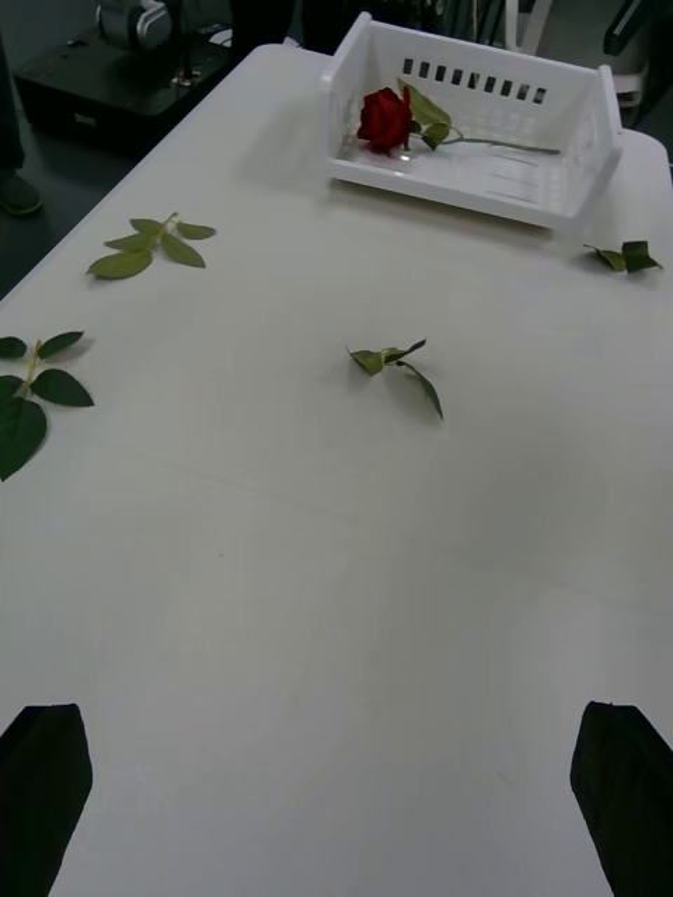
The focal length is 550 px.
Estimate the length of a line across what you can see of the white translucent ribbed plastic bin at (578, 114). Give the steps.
Actual size ≈ 36.1 cm
Edge pixels: (322, 91), (619, 156)
Apparent size = √((619 - 322)² + (156 - 91)²) = 304 px
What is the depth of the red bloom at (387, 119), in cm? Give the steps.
Actual size ≈ 6.9 cm
Edge pixels: (361, 119), (411, 119)
Apparent size = 411 - 361 = 50 px
Depth = focal length × actual size / apparent size = 550 × 6.9 / 50 = 75.9 cm
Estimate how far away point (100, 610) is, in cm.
38.7
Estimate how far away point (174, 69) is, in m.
2.126
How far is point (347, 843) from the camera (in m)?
0.325
